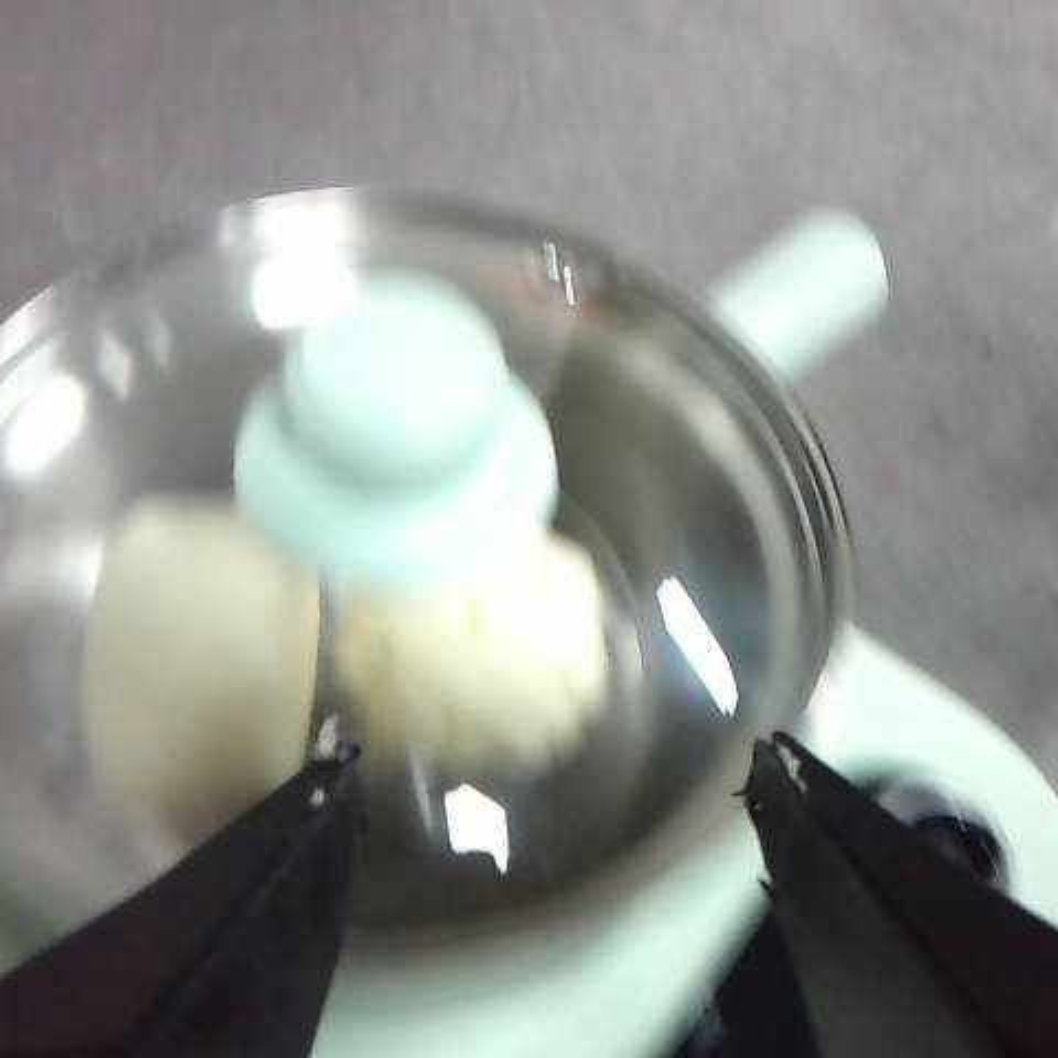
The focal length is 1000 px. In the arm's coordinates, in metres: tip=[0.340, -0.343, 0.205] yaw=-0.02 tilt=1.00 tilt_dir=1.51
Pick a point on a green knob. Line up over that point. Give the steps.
Green knob: at (395, 430)
Where the gripper would land: (547, 918)
Offset right in the picture ≈ -0.025 m
Offset up in the picture ≈ 0.044 m
Picture right, in the arm's axes = (cos(yaw), sin(yaw)) = (cos(-0.02), sin(-0.02)) = (1.000, -0.020)
Picture up, in the arm's axes = (-sin(yaw), cos(yaw)) = (0.020, 1.000)
Move = offset right × picture right + offset up × picture up = -0.025 × (1.000, -0.020) + 0.044 × (0.020, 1.000) = (-0.024, 0.044) m
Goal = tip + move = (0.340, -0.343) + (-0.024, 0.044) = (0.316, -0.299) m
Length of the move = √((-0.024)² + 0.044²) = 0.050 m
Lined up already (within 0.02 m)? 0.050 ≥ 0.02, so no
